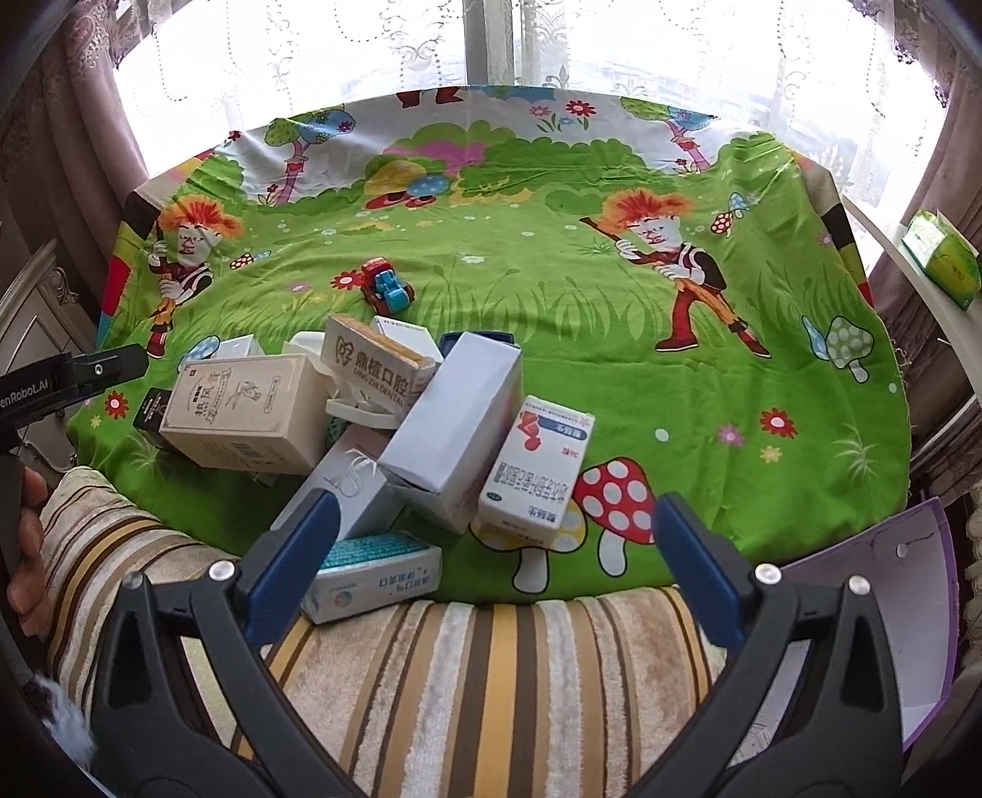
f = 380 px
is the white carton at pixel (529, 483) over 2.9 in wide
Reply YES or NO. NO
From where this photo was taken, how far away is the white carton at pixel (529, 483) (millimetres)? Maybe 176 mm.
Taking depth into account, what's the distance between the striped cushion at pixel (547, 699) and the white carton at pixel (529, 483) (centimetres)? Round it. That's roughly 10 cm.
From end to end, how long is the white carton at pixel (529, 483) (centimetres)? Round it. Maybe 7 cm.
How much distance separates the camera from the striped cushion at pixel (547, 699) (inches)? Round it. I'd estimate 4 in.
